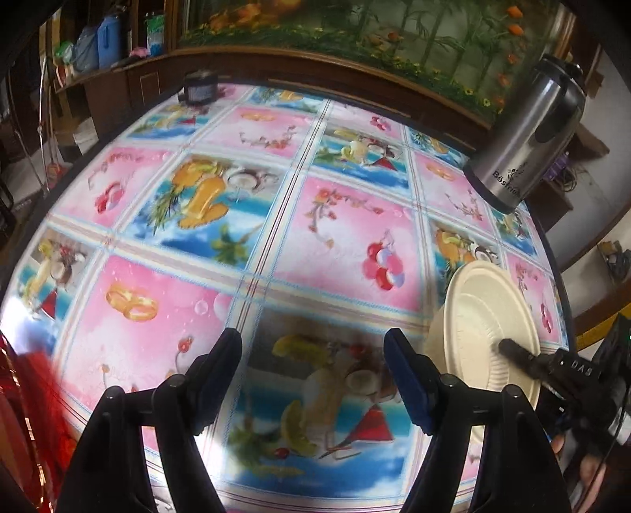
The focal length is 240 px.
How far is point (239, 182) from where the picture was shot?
0.217 m

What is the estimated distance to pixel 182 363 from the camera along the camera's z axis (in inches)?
5.11

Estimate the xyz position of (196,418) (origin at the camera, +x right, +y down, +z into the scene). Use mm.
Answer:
(-37, 48, 60)

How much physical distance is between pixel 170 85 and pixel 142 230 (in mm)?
1204

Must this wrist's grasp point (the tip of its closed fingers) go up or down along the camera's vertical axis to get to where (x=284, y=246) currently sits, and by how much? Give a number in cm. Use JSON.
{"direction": "up", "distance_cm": 5.1}

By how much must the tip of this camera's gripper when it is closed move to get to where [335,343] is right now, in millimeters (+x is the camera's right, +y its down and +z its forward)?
(16, 17, 27)

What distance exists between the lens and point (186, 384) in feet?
0.223

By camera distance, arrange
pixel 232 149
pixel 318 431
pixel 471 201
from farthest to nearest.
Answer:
1. pixel 471 201
2. pixel 232 149
3. pixel 318 431

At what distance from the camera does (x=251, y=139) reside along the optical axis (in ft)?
0.847

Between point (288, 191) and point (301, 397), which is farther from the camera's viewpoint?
point (288, 191)

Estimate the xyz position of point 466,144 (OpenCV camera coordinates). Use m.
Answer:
(0.727, -0.581, 0.878)

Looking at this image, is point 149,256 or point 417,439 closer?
point 417,439

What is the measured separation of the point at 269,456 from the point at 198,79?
450 mm

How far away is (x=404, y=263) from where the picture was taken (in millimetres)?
204

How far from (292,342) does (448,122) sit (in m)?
1.145

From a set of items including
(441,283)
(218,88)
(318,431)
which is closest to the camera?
(318,431)

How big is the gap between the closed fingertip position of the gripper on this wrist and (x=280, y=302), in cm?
4.2

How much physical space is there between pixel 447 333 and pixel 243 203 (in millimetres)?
186

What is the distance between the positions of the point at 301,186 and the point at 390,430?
22.1 centimetres

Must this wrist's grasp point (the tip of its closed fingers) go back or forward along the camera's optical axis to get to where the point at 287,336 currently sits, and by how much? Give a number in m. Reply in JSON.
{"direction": "forward", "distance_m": 0.023}

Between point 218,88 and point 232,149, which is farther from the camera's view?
point 218,88

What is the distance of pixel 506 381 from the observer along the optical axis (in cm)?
14.9

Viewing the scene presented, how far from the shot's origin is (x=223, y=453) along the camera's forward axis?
0.350 feet

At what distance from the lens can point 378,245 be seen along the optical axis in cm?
20.8

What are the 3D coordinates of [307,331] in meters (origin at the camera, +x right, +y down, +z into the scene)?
(-0.004, 0.043, 0.158)

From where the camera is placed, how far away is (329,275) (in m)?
0.184

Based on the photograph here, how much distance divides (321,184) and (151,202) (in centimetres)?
16.8
